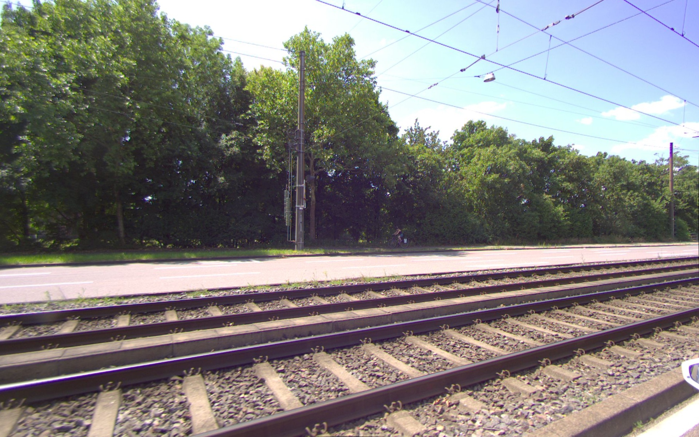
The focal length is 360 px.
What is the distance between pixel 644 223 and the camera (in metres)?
42.9

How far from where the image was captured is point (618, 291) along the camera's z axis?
7.78 m

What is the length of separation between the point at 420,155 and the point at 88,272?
24.5 meters

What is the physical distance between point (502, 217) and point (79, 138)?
107 feet

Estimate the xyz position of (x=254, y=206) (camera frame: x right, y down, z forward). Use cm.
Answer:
(-721, -103, 2655)

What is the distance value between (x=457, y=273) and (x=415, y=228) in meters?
20.7

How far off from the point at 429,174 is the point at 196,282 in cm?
2773

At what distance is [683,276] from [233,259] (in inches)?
597

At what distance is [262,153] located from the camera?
23209 mm

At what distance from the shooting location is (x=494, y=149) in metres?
35.0

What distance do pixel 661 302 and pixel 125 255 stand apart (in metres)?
18.5

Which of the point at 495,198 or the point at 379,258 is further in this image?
the point at 495,198

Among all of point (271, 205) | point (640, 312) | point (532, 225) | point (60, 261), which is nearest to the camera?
point (640, 312)

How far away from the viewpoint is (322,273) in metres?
10.3

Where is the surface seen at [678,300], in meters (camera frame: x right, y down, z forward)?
(6.34, 1.48, 6.96)

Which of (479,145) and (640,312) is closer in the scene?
(640,312)

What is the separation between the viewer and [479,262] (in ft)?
45.7

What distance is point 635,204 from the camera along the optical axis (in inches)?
1673

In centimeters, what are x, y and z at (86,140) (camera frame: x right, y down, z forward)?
(-1355, -394, 1829)

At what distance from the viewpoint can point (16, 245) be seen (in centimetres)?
2066

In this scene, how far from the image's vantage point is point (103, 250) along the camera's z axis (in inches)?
709

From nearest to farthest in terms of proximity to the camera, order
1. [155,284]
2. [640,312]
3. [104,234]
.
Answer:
1. [640,312]
2. [155,284]
3. [104,234]

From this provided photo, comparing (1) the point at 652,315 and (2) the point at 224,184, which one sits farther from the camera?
(2) the point at 224,184
